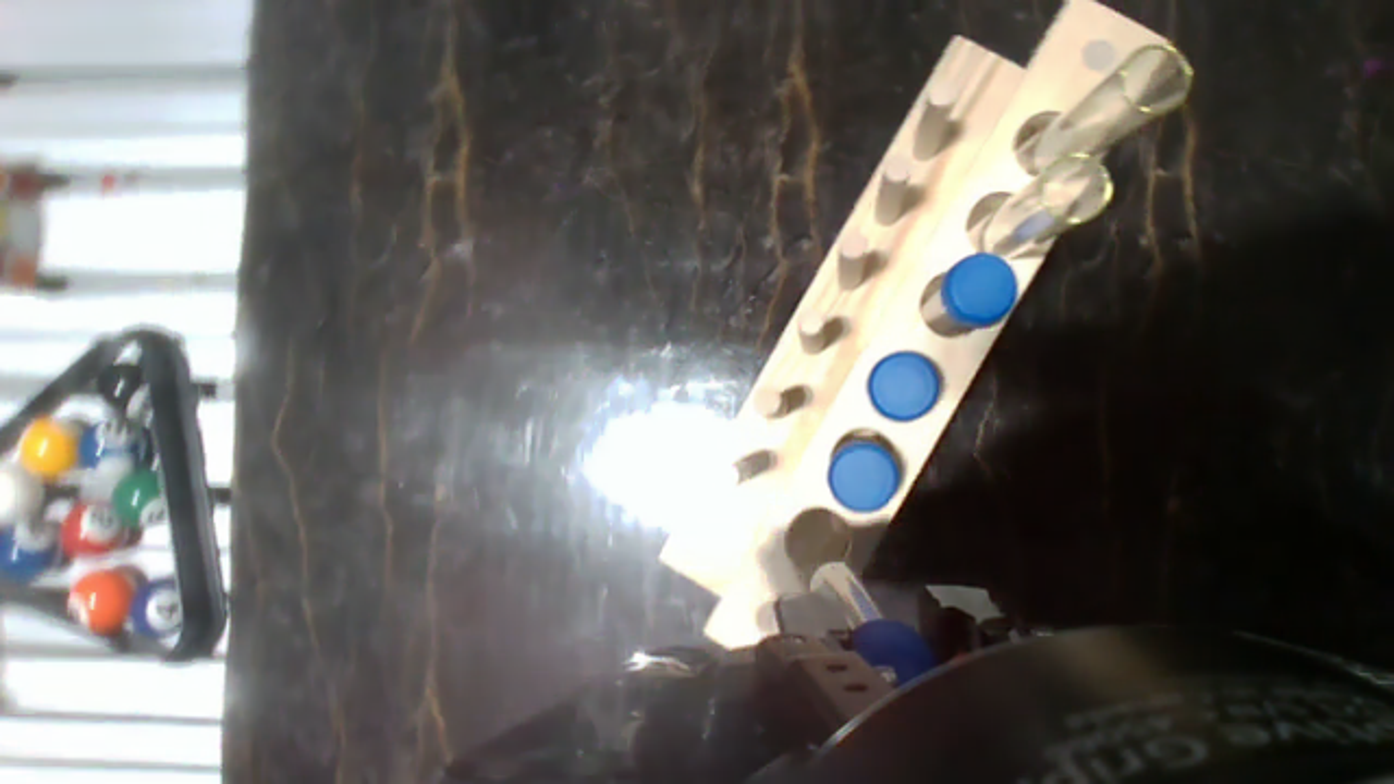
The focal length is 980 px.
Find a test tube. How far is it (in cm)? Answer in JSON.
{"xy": [1144, 88], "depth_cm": 23.6}
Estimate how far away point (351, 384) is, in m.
0.418
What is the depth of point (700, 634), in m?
0.398
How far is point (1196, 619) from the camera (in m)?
0.382
